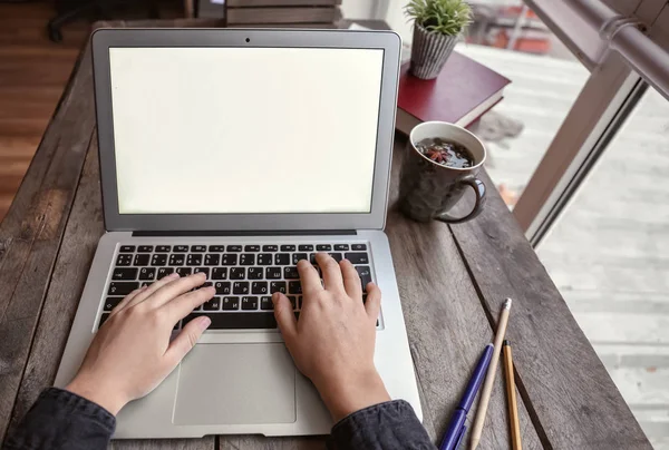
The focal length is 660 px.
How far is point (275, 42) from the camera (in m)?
0.654
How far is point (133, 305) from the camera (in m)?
0.614
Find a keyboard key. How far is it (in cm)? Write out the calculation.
Pixel: (236, 320)
Endpoints: (184, 319), (275, 322)
Apparent span = √((275 - 184)² + (322 - 319)²) = 91 px
Real span ≈ 8.7 cm
Distance from the camera = focal length × real span / apparent span = 660 × 8.7 / 91 = 63.1 cm
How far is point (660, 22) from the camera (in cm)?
76.8
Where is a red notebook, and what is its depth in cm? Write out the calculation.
Pixel: (448, 94)
Endpoints: (397, 107), (510, 80)
Apparent span = √((510 - 397)² + (107 - 80)²) = 116 px
Real span ≈ 15.5 cm
Distance from the camera = focal length × real span / apparent span = 660 × 15.5 / 116 = 88.2 cm
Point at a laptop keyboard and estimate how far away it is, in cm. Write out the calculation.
Pixel: (229, 276)
Endpoints: (110, 281), (369, 272)
Apparent span = √((369 - 110)² + (281 - 272)²) = 259 px
Real span ≈ 26.1 cm
Distance from the camera = focal length × real span / apparent span = 660 × 26.1 / 259 = 66.5 cm
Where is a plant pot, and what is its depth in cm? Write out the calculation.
Pixel: (429, 52)
Endpoints: (423, 78), (436, 32)
Apparent span = √((436 - 423)² + (78 - 32)²) = 48 px
Real span ≈ 6.3 cm
Distance from the camera = focal length × real span / apparent span = 660 × 6.3 / 48 = 86.6 cm
